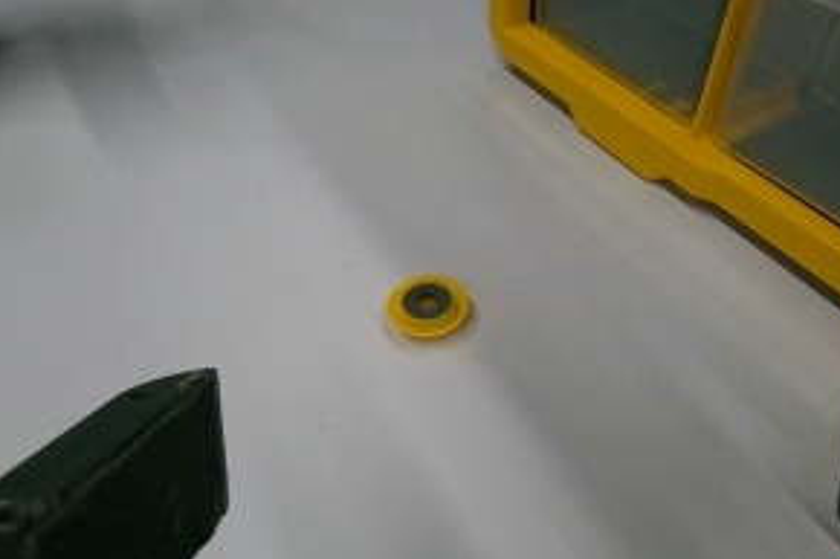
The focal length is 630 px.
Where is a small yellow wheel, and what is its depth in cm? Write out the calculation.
Location: (430, 302)
Edges: (389, 307), (470, 307)
Size in the image = 470 - 389 = 81 px
True size ≈ 2.9 cm
Distance from the camera = focal length * true size / size in the image = 630 * 2.9 / 81 = 22.6 cm
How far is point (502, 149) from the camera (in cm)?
29.4
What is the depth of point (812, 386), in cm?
20.9
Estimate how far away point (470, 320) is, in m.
0.229
